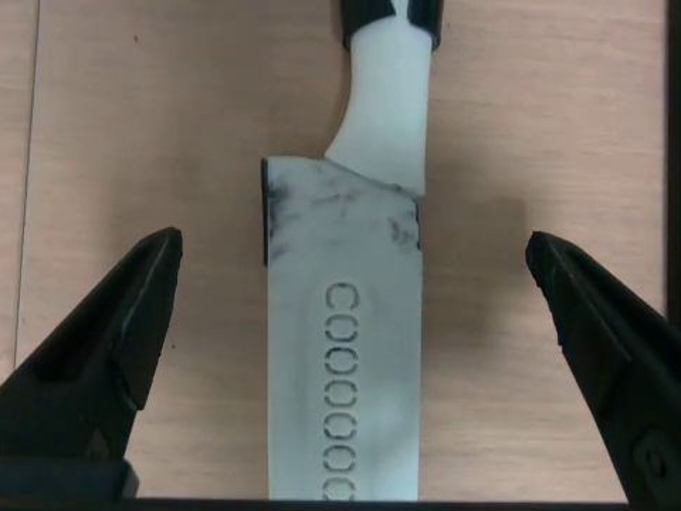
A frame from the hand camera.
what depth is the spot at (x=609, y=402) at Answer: about 9.2 centimetres
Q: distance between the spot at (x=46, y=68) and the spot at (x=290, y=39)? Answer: about 7.3 centimetres
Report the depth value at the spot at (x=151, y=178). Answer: about 13.3 centimetres
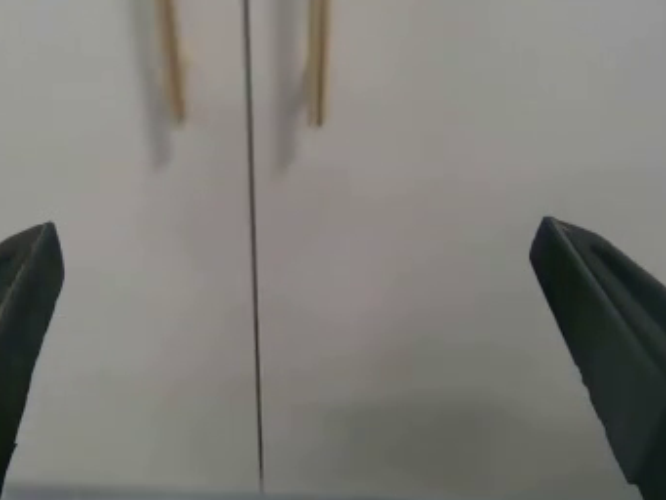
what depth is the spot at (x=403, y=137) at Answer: about 41.9 centimetres
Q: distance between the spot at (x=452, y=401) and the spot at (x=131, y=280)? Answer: about 31.2 centimetres
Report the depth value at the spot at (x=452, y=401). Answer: about 59.8 centimetres
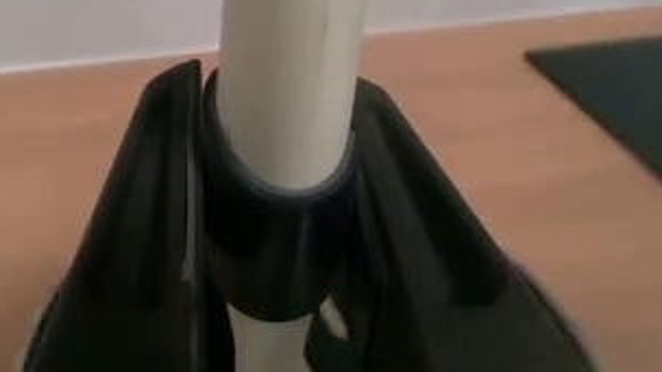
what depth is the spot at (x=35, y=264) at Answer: about 43.2 centimetres
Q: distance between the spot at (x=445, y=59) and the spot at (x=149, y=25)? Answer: about 29.4 centimetres
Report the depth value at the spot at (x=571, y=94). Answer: about 69.5 centimetres
